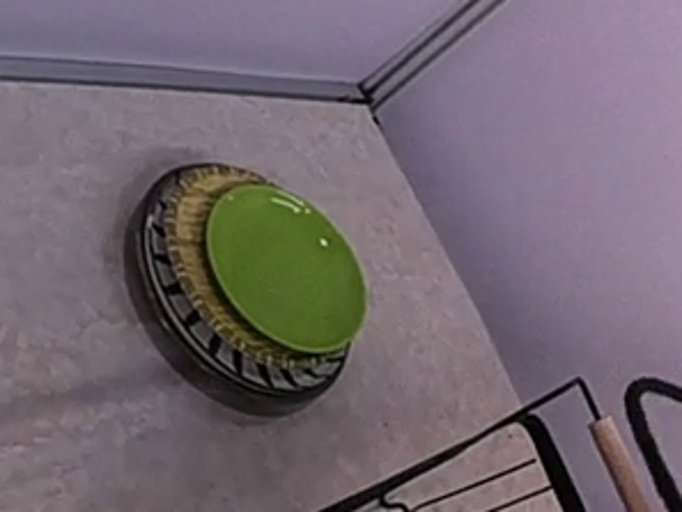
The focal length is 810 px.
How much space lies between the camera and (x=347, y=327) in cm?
63.9

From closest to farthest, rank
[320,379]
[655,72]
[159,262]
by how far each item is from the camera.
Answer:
1. [159,262]
2. [320,379]
3. [655,72]

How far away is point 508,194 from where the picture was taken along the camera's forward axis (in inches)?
37.87

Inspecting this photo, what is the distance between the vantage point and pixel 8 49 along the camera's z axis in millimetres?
611

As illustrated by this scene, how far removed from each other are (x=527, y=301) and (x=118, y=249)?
543 millimetres

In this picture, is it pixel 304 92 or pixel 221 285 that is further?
pixel 304 92

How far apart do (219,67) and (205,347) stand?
36.5 centimetres

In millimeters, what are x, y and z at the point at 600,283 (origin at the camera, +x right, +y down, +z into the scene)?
(297, 33, 899)

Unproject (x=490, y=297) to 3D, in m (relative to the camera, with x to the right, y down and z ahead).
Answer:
(0.183, 0.051, 0.987)

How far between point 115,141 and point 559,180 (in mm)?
521

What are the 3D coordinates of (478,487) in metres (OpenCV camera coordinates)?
(0.135, 0.221, 0.752)

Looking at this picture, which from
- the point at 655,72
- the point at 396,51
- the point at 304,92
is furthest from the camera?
the point at 396,51

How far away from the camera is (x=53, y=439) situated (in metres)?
0.469

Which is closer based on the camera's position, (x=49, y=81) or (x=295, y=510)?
(x=295, y=510)

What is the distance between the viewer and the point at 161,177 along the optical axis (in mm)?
617

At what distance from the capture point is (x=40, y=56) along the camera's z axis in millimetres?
639

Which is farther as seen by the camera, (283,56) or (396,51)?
(396,51)

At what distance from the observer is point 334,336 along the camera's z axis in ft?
2.054

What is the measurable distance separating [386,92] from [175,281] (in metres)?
0.556

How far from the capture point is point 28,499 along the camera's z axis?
0.436 m

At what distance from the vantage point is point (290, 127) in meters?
0.834

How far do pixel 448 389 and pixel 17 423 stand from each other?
1.498 feet

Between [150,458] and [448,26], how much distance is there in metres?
0.666
